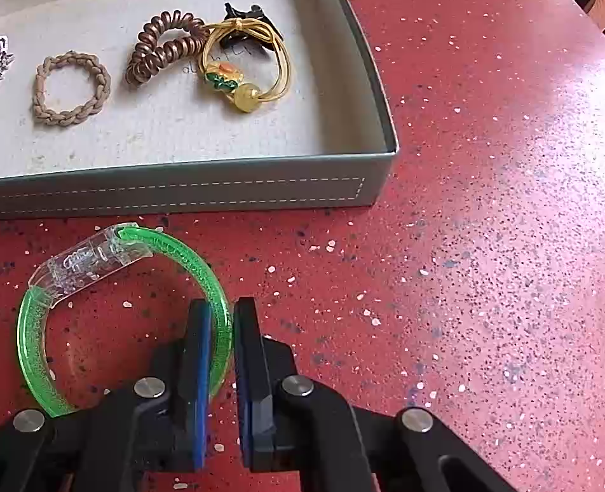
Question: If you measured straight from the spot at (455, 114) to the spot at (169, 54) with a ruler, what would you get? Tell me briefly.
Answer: approx 153 mm

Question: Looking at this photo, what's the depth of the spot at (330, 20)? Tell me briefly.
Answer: Maybe 199 mm.

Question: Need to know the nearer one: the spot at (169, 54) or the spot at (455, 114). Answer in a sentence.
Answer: Pretty sure it's the spot at (169, 54).

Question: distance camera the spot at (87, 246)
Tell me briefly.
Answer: 121 mm or so.

